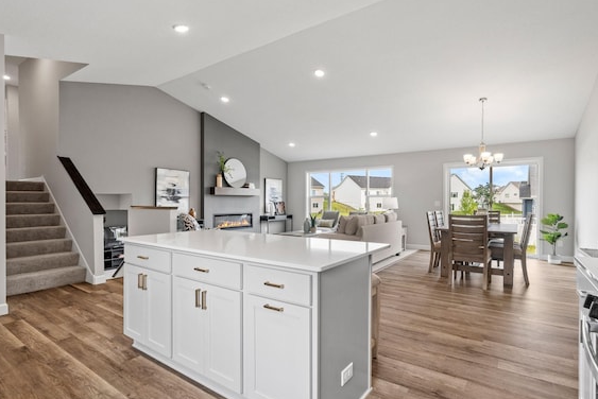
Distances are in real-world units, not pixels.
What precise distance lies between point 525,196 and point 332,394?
693cm

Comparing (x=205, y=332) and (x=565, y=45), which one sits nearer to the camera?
(x=205, y=332)

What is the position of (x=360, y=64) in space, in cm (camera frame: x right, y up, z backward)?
(90, 196, -482)

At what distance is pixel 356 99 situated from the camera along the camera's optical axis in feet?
19.3

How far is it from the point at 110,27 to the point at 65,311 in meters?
2.90

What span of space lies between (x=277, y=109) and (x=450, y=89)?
3315mm

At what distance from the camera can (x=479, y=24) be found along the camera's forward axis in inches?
144

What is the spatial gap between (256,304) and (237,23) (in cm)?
303

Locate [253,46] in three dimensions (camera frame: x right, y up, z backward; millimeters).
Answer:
(-569, 1937, -4243)

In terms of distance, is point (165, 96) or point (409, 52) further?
point (165, 96)

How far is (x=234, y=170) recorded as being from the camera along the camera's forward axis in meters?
8.25

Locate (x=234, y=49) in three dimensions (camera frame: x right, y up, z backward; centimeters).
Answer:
(-81, 190, -426)

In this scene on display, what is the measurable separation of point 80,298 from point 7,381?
76.0 inches

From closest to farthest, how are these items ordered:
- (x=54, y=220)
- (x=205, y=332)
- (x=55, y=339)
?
1. (x=205, y=332)
2. (x=55, y=339)
3. (x=54, y=220)

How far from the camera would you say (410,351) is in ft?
8.11

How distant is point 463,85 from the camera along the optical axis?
192 inches

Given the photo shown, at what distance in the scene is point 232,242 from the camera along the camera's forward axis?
7.59ft

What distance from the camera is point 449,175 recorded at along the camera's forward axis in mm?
7632

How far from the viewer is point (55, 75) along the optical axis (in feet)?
18.0

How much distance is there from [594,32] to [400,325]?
147 inches

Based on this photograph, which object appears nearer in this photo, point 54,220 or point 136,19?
point 136,19

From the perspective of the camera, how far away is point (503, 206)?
698cm

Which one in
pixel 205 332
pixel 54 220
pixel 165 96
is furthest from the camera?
pixel 165 96
